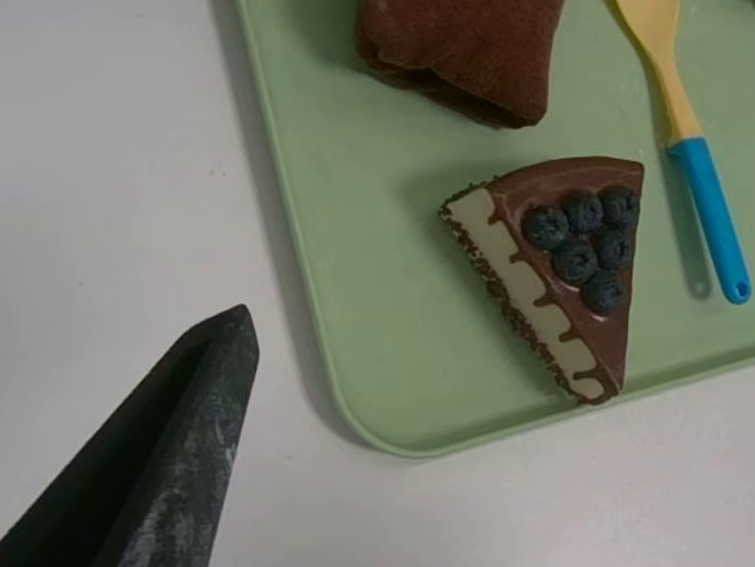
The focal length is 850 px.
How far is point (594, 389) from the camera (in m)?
0.322
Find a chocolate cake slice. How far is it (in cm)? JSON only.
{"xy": [539, 223], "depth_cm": 29.6}
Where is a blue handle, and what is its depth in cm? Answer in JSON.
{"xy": [691, 153], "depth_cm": 37.3}
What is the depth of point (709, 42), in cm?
40.2
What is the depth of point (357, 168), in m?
0.324
